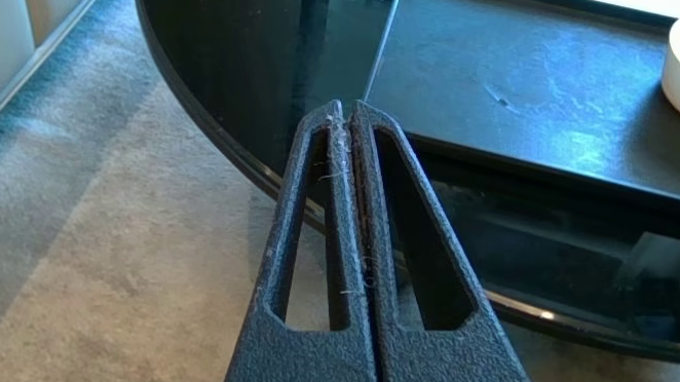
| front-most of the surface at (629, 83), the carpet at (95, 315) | The surface at (629, 83). |
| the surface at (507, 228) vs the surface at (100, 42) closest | The surface at (507, 228). |
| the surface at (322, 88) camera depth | 55.9 centimeters. |
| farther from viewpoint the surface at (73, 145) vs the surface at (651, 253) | The surface at (73, 145). |
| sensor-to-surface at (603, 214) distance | 50.6 centimeters. |
